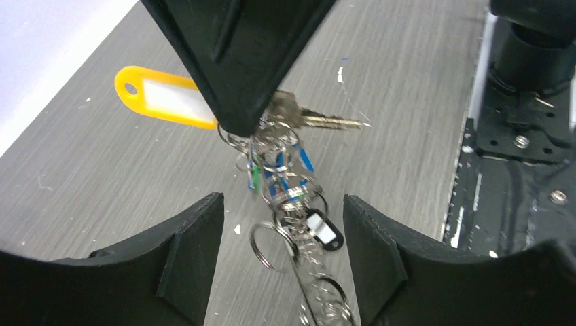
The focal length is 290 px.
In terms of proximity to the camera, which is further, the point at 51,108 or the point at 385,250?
the point at 51,108

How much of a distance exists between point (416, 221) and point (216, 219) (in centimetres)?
20.3

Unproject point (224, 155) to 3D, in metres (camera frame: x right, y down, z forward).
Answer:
(-0.080, -0.011, 0.371)

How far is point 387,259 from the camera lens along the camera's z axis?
8.4 cm

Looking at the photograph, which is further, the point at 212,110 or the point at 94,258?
the point at 212,110

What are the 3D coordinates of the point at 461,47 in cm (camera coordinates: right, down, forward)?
(20.8, -14.0, 34.8)

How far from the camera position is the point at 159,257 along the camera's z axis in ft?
0.246

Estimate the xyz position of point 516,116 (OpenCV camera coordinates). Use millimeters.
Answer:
(219, -47, 278)

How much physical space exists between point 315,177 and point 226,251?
0.122 meters

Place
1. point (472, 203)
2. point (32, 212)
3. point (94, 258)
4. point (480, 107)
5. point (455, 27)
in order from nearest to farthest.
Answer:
point (94, 258)
point (472, 203)
point (480, 107)
point (455, 27)
point (32, 212)

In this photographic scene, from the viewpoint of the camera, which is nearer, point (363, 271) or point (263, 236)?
point (363, 271)

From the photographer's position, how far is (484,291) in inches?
1.89

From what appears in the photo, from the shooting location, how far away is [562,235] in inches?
8.99

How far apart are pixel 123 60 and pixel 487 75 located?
1.951 ft

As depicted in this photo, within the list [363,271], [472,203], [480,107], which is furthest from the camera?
[480,107]

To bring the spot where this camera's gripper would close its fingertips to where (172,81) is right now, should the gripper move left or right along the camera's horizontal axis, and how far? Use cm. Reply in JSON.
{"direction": "left", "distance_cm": 4.4}

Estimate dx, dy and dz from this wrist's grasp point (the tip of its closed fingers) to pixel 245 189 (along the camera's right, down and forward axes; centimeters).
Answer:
(-4.6, 1.0, 18.8)

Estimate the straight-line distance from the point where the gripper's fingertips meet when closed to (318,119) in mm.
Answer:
44

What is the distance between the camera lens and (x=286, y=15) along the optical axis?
8.7 centimetres

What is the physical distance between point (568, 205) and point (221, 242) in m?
0.313

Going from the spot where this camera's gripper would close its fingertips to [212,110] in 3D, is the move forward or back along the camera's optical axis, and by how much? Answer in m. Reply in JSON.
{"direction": "back", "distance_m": 0.036}

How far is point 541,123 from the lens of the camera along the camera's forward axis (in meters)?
0.269

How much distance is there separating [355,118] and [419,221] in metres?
0.136

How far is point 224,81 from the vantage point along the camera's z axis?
0.341ft

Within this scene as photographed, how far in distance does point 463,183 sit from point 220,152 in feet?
0.896

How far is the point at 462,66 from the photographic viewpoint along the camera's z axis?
33.4 centimetres

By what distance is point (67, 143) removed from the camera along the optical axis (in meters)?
0.480
